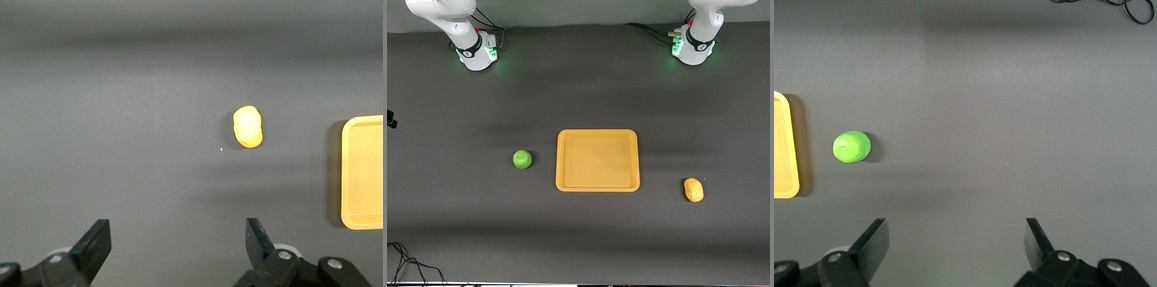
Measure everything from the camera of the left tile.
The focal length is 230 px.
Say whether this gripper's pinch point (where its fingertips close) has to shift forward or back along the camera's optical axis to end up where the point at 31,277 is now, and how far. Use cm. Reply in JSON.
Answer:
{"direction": "back", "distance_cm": 6.4}

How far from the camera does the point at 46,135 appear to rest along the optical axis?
56.4cm

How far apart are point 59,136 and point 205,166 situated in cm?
36.3

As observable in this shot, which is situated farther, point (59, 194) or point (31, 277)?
point (59, 194)

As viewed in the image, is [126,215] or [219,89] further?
[126,215]

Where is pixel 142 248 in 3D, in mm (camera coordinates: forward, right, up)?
(589, -129, -263)

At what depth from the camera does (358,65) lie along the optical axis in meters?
0.52

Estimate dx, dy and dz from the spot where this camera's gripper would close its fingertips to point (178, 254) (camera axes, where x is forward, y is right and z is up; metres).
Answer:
(0.423, -0.027, -0.214)

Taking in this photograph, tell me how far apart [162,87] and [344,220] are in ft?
1.72

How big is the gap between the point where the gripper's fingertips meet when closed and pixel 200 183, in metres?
0.40

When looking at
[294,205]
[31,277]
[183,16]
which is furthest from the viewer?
[294,205]

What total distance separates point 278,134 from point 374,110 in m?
0.22

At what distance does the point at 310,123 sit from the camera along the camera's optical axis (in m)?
0.54

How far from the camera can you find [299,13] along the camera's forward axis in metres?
0.51

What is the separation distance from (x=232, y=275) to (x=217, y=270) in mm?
40

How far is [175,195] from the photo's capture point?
0.57 m

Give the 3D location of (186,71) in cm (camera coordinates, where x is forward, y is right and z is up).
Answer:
(53.5, -1.6, 17.3)

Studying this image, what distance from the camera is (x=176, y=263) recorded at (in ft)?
1.94

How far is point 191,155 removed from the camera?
55.8 cm

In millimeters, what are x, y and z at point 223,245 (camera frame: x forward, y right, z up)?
(581, 74, -252)

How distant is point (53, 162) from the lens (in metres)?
0.57

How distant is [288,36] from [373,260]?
1.910ft

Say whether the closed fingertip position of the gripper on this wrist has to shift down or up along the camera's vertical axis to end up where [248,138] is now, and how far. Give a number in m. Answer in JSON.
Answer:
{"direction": "up", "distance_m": 0.078}

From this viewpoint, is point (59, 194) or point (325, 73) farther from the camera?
point (59, 194)

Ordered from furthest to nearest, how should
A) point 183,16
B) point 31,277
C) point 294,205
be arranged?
point 294,205 → point 183,16 → point 31,277

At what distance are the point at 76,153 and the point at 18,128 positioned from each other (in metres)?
0.15

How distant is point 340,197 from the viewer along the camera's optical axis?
0.56m
